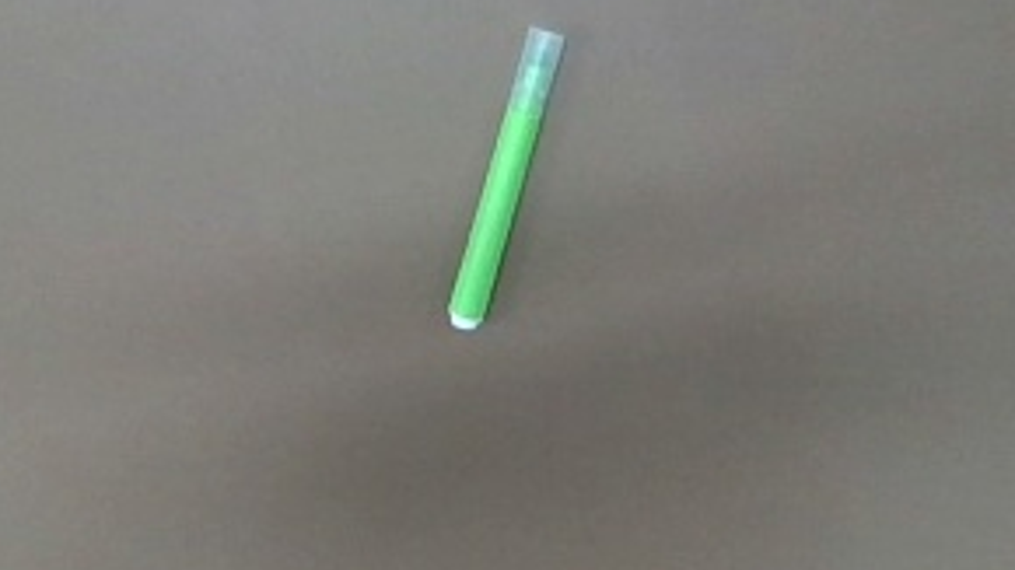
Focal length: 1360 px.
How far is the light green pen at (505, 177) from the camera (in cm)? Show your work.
Physical size ≈ 12.8 cm
Opposite edges: (463, 325), (547, 32)
Size in the image = √((547 − 463)² + (325 − 32)²) = 305 px
Depth = focal length × physical size / size in the image = 1360 × 12.8 / 305 = 57.1 cm
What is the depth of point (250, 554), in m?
0.607
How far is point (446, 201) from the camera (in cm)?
57.7
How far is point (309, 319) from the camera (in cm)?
58.8
